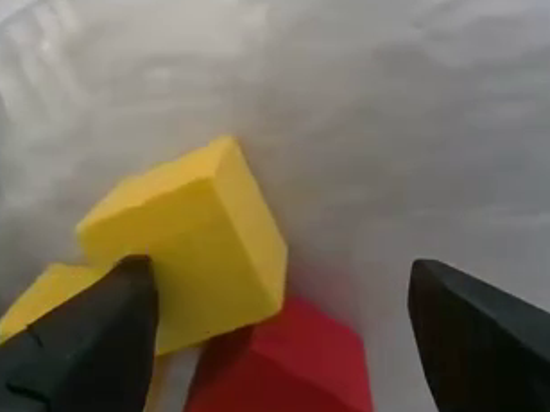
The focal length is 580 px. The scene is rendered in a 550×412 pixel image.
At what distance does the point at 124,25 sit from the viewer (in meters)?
0.12

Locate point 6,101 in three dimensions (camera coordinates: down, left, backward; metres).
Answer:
(-0.024, 0.062, -0.128)

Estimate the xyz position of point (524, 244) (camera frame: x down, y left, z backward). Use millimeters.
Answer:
(9, -55, -136)

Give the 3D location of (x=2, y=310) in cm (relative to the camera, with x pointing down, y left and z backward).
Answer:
(2.8, 7.2, -14.7)

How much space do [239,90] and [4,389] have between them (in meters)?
0.08

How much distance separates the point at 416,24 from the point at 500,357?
0.231 feet

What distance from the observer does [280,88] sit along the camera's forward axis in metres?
0.13

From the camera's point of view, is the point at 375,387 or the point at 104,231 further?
the point at 375,387

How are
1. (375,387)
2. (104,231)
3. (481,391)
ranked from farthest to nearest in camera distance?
1. (375,387)
2. (104,231)
3. (481,391)

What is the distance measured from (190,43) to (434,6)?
0.05 m

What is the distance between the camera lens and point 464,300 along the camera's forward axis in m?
0.09

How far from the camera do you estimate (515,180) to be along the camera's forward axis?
131 mm

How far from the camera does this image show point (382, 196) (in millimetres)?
134

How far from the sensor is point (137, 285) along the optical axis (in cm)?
9.1

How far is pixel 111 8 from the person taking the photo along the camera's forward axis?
0.395 feet

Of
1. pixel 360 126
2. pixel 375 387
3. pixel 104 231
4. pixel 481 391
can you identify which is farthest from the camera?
pixel 375 387

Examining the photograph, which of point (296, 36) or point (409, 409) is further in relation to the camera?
point (409, 409)

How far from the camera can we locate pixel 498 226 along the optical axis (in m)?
0.14

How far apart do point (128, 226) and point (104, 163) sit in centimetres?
3.2

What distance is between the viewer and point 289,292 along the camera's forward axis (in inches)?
5.61

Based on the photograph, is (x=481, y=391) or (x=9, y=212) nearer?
(x=481, y=391)

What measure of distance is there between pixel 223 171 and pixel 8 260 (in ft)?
0.23

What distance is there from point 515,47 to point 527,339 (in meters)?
0.07
